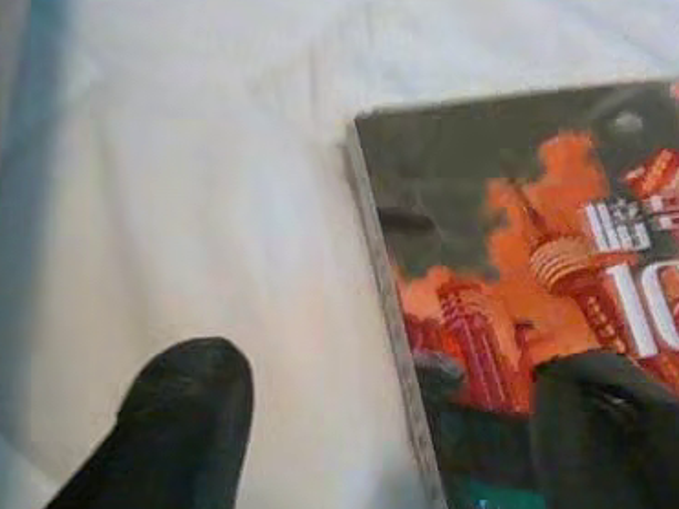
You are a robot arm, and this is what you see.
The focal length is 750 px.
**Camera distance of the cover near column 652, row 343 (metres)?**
approximately 0.171 metres

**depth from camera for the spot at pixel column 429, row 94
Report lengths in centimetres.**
approximately 21.1 centimetres

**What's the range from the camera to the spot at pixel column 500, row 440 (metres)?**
approximately 0.155 metres

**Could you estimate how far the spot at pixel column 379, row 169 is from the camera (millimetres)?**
approximately 187 millimetres

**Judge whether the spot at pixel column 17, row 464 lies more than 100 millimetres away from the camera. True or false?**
true

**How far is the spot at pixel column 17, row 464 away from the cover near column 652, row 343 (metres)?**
approximately 0.141 metres

